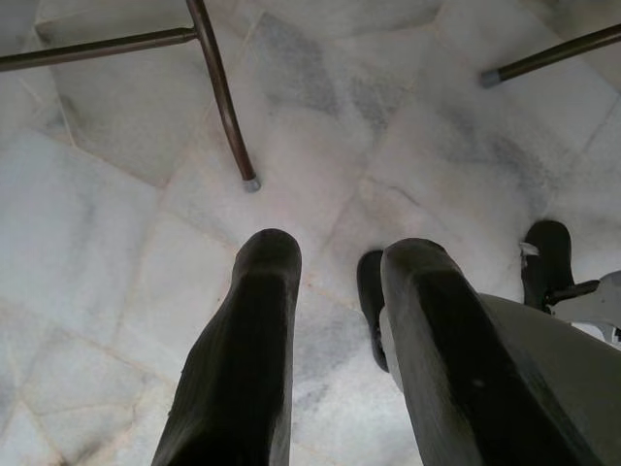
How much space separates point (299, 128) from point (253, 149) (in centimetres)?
8.0

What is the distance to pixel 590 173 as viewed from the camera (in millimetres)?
619

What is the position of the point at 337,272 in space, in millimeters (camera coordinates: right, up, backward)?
(40, -65, -636)

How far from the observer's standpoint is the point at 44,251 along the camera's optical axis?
25.86 inches

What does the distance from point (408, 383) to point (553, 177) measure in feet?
2.16

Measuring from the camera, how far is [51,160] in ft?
2.15

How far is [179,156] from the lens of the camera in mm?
643

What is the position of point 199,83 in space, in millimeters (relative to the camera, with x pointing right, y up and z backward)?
(-181, 238, -641)

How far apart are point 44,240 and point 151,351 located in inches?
10.11

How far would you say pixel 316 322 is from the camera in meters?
0.64

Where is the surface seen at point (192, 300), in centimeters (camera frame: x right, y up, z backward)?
(-19.3, -11.2, -64.6)

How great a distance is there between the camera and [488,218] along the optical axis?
2.055ft

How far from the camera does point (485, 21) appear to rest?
62.5 centimetres

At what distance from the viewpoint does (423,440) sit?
7.4cm

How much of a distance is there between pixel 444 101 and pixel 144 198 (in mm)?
506

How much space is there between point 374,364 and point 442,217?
258 millimetres

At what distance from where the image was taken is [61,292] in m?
0.66

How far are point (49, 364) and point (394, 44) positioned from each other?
772 millimetres
